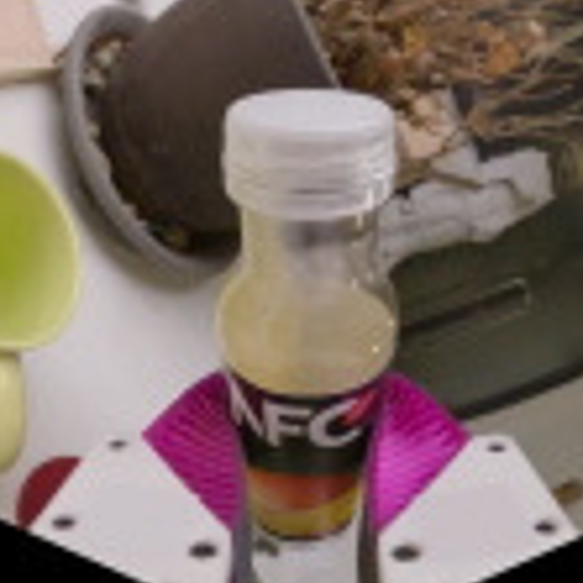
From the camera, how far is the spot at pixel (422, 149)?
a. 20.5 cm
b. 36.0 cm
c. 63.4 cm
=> c
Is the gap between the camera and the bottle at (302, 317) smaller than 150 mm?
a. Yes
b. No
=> a
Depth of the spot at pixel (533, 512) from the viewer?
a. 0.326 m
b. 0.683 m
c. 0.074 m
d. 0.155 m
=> c
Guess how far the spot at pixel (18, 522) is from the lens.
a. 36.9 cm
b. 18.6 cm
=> b
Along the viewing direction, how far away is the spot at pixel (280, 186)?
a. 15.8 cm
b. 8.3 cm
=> b
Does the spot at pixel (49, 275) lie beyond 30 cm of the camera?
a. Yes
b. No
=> b
